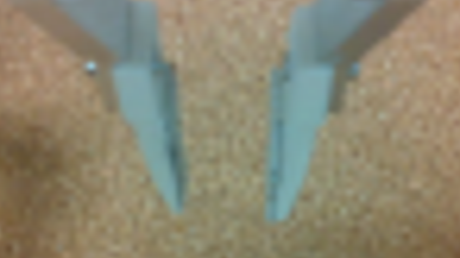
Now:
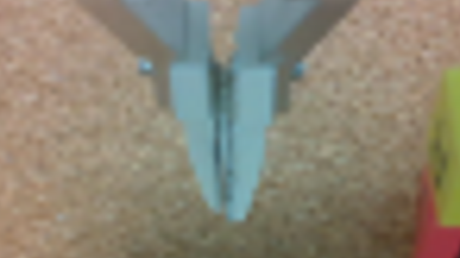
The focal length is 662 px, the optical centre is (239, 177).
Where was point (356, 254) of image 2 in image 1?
out of view
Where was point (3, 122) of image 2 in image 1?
[135, 149]
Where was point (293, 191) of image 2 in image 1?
[387, 217]
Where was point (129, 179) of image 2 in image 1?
[245, 202]
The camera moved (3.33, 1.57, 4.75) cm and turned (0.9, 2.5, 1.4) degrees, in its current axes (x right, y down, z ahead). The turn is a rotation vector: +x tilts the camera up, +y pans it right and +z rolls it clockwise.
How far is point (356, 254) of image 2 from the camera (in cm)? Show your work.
In image 1: out of view, so can't triangulate
Estimated depth ~ 23.4 cm
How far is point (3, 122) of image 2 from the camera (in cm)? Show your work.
In image 1: (135, 149)
Lens distortion: small
Without the rotation = (135, 149) rotated by (-0.9, -2.5, -1.4) degrees = (105, 162)
Parallax in x = 105 - 3 = 102 px
Pixels from centre = 105 - 239 = -134 px
Depth = (focal length * move right - pixels from centre * move ahead) / parallax = (662 * 3.33 - (-134) * 4.75) / 102 = (2204.46 - (-636.5)) / 102 = 2840.96 / 102 = 27.9 cm
